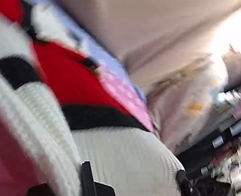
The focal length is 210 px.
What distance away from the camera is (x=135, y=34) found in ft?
2.940

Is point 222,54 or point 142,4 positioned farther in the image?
point 222,54

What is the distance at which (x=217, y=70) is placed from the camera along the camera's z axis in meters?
1.200

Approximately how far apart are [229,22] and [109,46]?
2.283 ft

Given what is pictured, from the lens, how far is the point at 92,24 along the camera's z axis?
782mm

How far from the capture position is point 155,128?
3.747 feet

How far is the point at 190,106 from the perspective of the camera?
1.131m

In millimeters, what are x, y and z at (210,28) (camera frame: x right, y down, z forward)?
(483, -361, 998)

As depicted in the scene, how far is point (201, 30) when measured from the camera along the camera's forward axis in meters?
0.992

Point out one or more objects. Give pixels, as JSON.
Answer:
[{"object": "small knit sweater", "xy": [37, 84]}]

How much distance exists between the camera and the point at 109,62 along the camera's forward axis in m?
0.930

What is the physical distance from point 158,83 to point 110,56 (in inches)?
14.89

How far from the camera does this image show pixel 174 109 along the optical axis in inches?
44.98

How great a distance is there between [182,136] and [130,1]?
29.73 inches

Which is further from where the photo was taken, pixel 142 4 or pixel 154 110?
pixel 154 110

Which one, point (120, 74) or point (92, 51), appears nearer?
point (92, 51)

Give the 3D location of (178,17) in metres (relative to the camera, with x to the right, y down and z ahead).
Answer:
(0.275, -0.357, 0.886)

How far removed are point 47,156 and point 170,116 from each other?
3.601 feet
